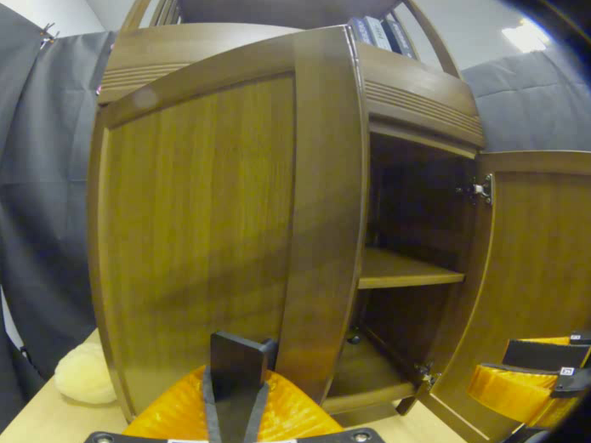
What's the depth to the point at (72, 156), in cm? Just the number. 62.4
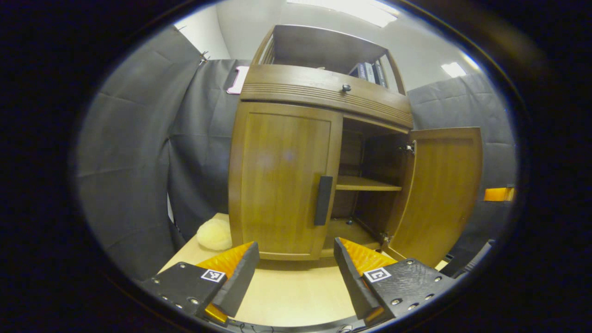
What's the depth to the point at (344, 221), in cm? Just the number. 79.4
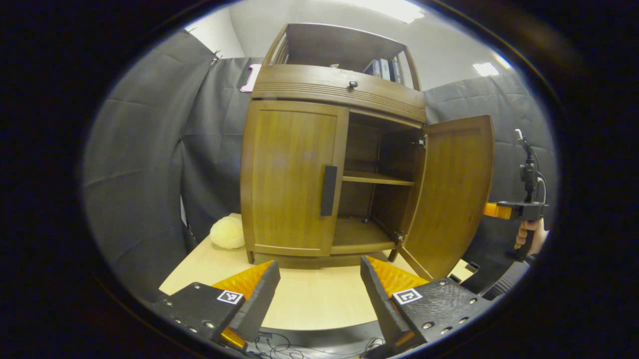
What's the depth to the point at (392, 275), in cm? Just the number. 9.8
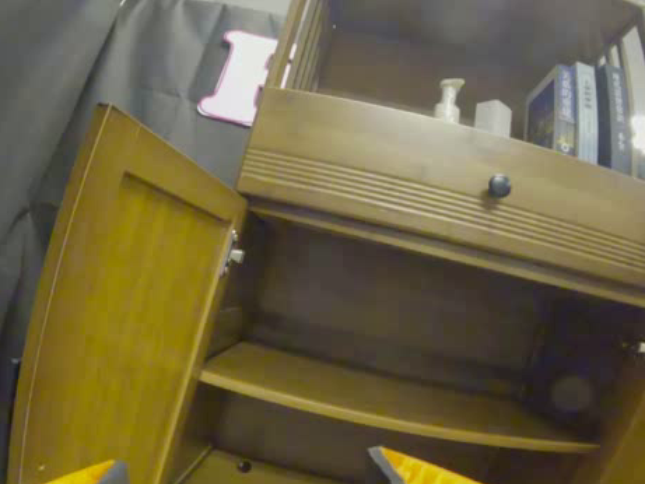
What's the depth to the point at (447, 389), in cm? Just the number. 75.8
